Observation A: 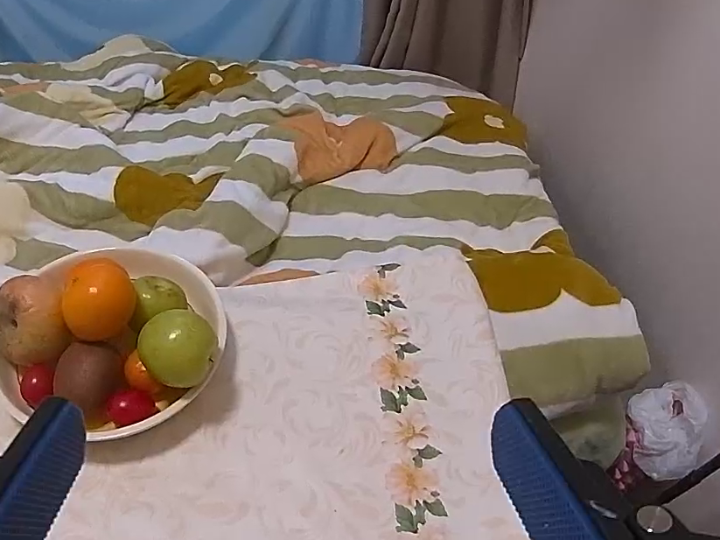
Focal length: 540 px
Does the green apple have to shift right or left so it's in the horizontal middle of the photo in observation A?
right

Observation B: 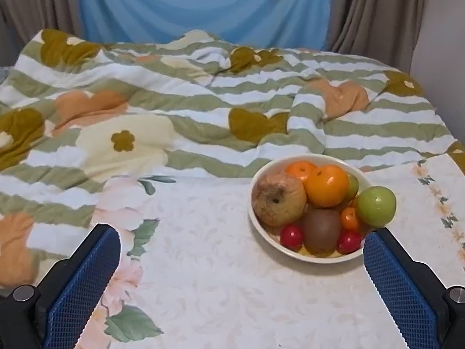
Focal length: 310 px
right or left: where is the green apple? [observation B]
right

